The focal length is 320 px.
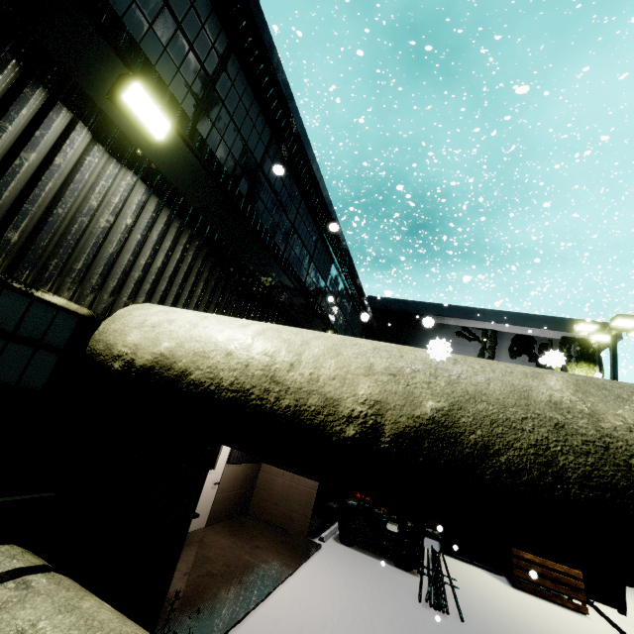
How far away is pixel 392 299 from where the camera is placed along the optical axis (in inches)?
703

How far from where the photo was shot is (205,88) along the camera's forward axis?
372cm

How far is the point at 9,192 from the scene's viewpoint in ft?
6.97

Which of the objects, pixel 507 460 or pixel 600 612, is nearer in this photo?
pixel 507 460

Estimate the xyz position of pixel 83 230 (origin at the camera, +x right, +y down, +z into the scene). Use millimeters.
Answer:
(-1897, -705, 2578)

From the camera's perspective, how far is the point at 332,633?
5355mm

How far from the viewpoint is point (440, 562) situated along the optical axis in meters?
10.2

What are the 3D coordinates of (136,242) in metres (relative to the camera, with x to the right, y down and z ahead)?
(-1.72, -0.71, 3.02)

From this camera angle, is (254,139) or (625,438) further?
(254,139)

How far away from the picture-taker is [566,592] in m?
9.77

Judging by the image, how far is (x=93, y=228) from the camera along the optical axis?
2646 millimetres

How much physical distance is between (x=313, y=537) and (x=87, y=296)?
9.95 meters

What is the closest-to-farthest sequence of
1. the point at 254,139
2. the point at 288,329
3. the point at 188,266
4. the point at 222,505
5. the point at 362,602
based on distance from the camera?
the point at 288,329, the point at 188,266, the point at 254,139, the point at 362,602, the point at 222,505

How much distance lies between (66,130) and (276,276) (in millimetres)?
3478

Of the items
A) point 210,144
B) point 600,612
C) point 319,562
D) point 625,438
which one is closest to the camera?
point 625,438

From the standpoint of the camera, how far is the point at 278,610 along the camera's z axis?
558 cm

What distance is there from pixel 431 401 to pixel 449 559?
43.0 feet

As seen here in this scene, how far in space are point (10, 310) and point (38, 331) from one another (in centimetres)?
24

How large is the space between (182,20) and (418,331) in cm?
1656

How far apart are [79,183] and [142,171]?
611mm

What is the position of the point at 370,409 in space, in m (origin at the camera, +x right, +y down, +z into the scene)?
(0.32, 0.54, 1.85)

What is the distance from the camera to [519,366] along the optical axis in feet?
6.57

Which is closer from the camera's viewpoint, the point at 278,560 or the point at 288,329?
the point at 288,329
